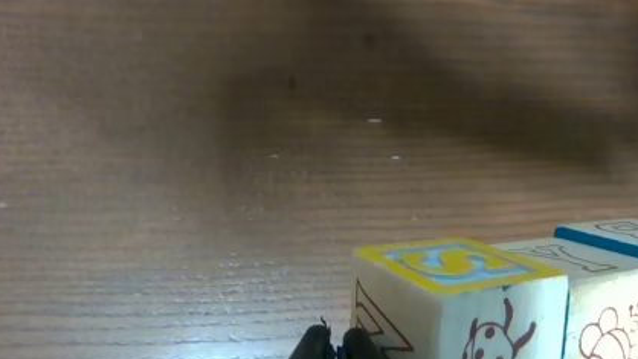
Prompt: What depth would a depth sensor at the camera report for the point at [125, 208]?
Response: 191 millimetres.

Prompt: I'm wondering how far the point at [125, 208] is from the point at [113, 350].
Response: 53 millimetres.

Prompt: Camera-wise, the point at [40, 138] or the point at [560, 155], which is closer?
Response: The point at [40, 138].

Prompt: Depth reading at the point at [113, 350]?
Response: 189 millimetres.

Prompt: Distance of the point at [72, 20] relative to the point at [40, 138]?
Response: 46 millimetres.

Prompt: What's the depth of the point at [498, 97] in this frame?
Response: 216 millimetres.

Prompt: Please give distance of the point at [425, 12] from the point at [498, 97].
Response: 49 millimetres.

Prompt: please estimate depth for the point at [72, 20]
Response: 191 millimetres.

